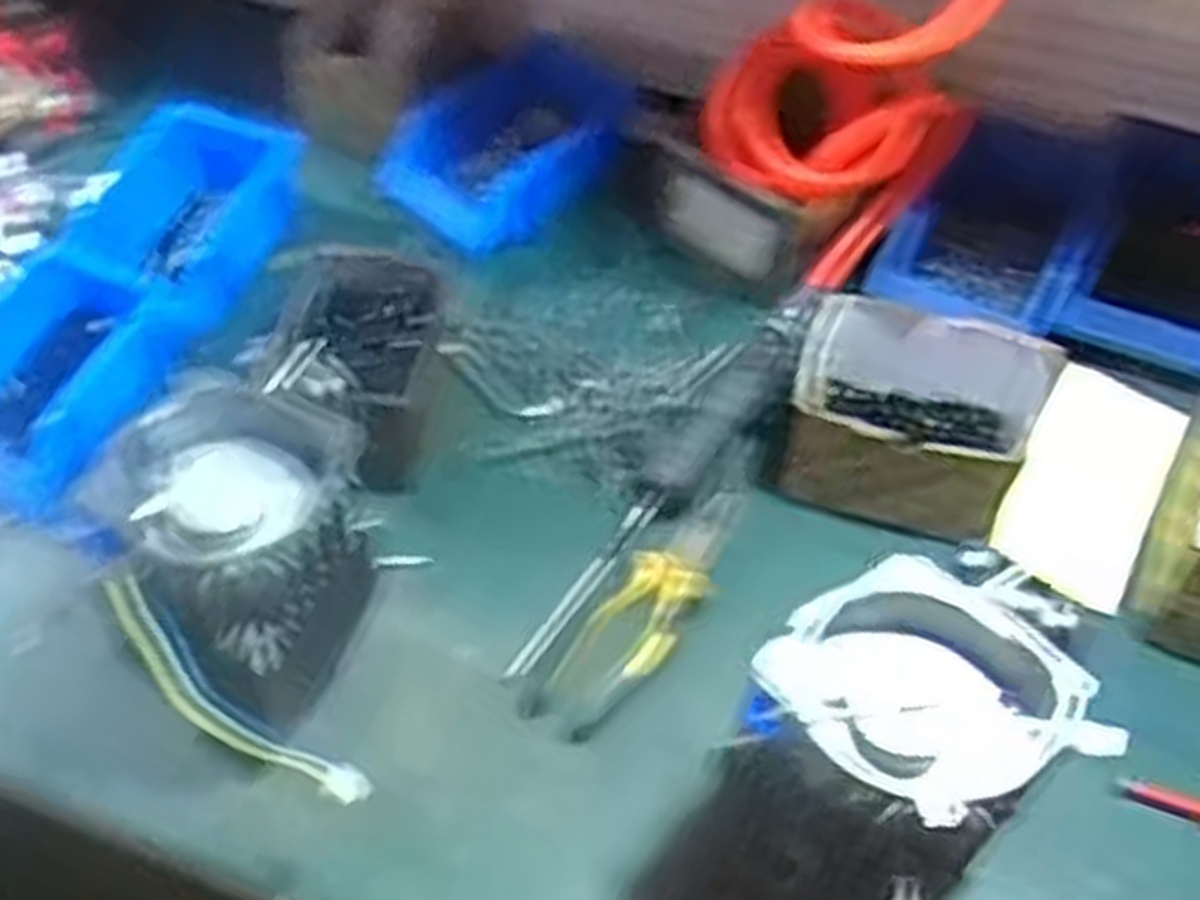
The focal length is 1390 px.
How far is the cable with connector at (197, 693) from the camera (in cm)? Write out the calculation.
Edges: (102, 581), (357, 804)
True size across the view ~ 17.8 cm
Apparent size = sqrt((357 - 102)**2 + (804 - 581)**2) = 339 px
Depth = focal length * true size / apparent size = 1390 * 17.8 / 339 = 73.0 cm
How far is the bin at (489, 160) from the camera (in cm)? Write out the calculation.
Edges: (591, 55), (426, 232)
True size across the view ~ 20.0 cm
Apparent size = sqrt((591 - 426)**2 + (232 - 55)**2) = 242 px
Depth = focal length * true size / apparent size = 1390 * 20.0 / 242 = 114.9 cm
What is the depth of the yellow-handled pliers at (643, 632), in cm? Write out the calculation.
Edges: (742, 498), (561, 739)
True size across the view ~ 19.4 cm
Apparent size = sqrt((742 - 561)**2 + (739 - 498)**2) = 301 px
Depth = focal length * true size / apparent size = 1390 * 19.4 / 301 = 89.6 cm
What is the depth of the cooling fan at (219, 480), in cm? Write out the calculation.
Edges: (86, 480), (356, 478)
True size across the view ~ 14.4 cm
Apparent size = sqrt((356 - 86)**2 + (480 - 478)**2) = 270 px
Depth = focal length * true size / apparent size = 1390 * 14.4 / 270 = 74.1 cm
